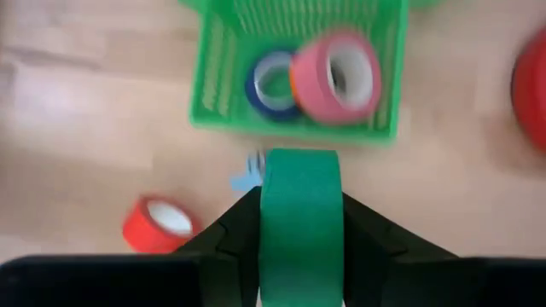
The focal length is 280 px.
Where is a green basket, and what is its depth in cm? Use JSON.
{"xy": [380, 102], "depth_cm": 20.4}
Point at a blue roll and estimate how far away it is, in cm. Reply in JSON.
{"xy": [271, 83], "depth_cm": 25.2}
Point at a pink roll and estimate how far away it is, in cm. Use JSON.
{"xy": [334, 75], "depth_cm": 19.7}
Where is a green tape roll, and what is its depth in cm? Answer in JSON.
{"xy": [299, 196], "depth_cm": 8.4}
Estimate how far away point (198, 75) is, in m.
0.216
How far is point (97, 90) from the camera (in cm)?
29.5
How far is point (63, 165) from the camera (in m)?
0.296
